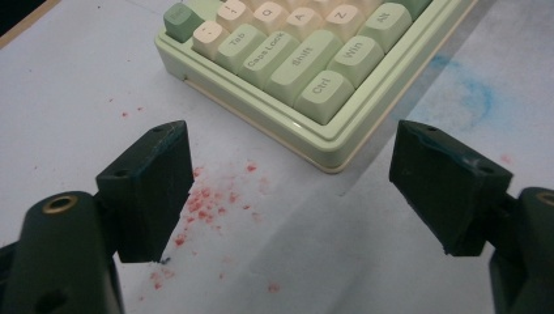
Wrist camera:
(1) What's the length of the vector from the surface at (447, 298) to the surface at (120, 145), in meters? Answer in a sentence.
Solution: Measured in 3D, the distance from the surface at (447, 298) to the surface at (120, 145) is 0.189 m.
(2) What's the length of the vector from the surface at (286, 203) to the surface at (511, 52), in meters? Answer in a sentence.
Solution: Measured in 3D, the distance from the surface at (286, 203) to the surface at (511, 52) is 0.131 m.
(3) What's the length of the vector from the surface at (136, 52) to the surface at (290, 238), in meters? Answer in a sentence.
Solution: Measured in 3D, the distance from the surface at (136, 52) to the surface at (290, 238) is 0.197 m.
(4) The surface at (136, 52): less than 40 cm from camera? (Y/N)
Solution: Y
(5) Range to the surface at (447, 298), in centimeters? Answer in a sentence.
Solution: Measured from the camera, the surface at (447, 298) is 10.0 cm away.
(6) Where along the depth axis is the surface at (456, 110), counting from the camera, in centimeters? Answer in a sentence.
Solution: The camera is separated from the surface at (456, 110) by 13.1 cm.
